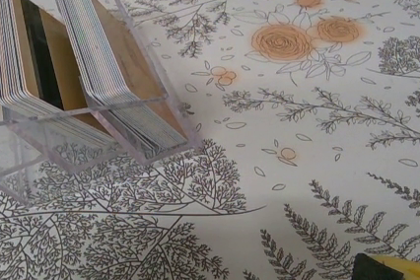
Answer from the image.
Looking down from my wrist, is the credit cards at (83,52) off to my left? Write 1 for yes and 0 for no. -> 1
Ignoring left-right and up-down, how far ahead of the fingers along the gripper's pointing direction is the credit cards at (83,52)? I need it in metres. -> Around 0.105 m forward.
